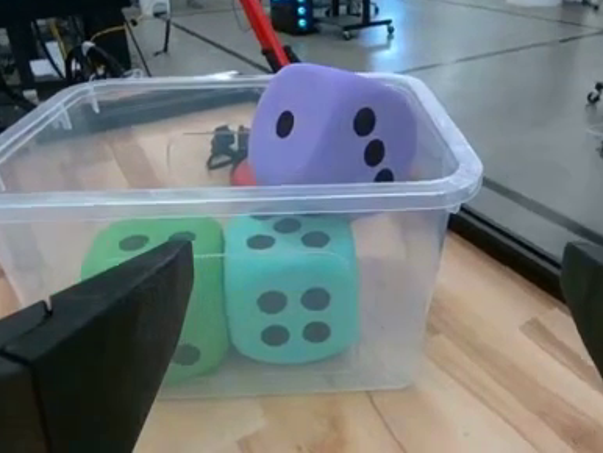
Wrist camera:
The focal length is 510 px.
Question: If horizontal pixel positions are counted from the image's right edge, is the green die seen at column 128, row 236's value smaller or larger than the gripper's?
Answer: larger

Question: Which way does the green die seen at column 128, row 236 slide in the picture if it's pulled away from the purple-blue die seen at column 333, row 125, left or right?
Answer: left

